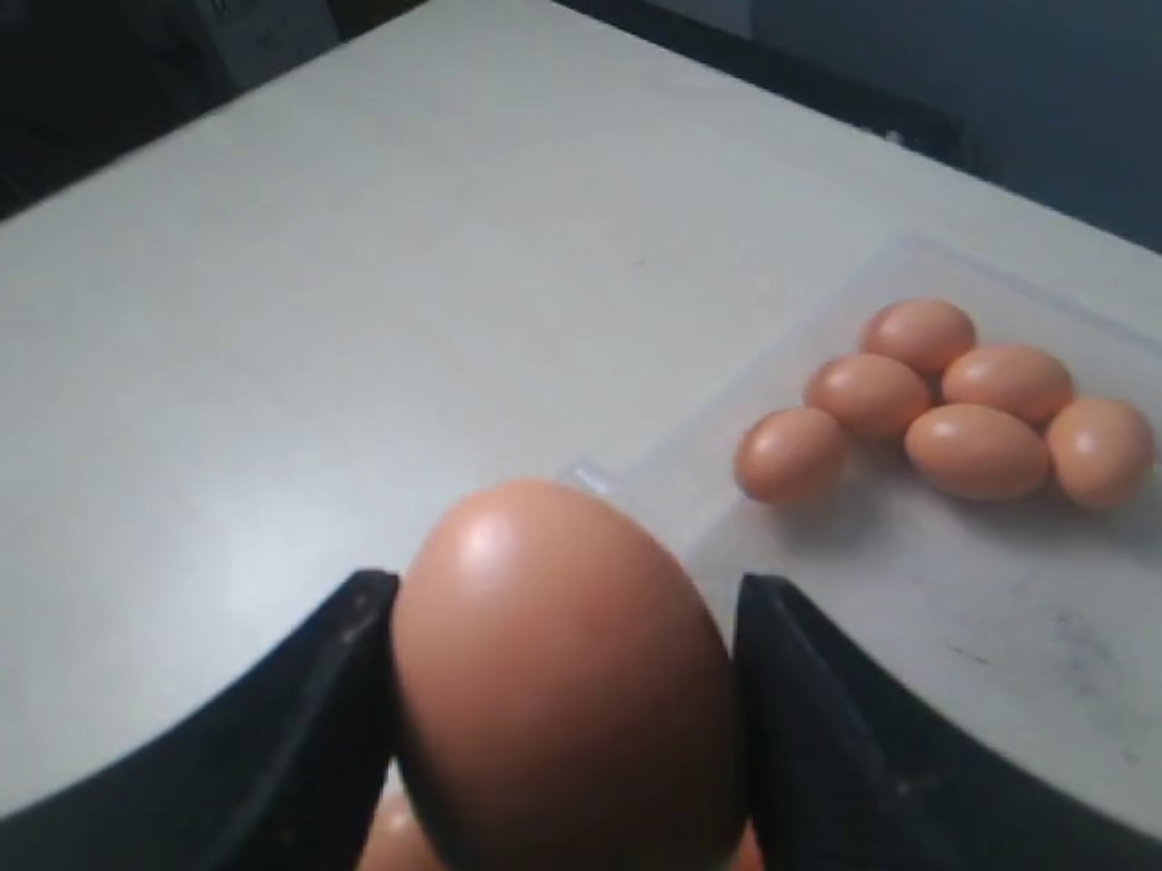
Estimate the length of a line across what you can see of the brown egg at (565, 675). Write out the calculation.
True size ≈ 3.9 cm
Edge pixels: (396, 675), (732, 675)
Size in pixels = 732 − 396 = 336 px
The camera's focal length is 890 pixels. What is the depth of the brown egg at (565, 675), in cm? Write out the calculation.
Depth = focal length × true size / size in pixels = 890 × 3.9 / 336 = 10.3 cm
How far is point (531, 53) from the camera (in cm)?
76.1
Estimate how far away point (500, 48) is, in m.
0.78
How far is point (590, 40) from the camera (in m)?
0.76
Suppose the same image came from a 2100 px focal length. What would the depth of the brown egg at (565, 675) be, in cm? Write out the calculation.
Depth = focal length × true size / size in pixels = 2100 × 3.9 / 336 = 24.4 cm
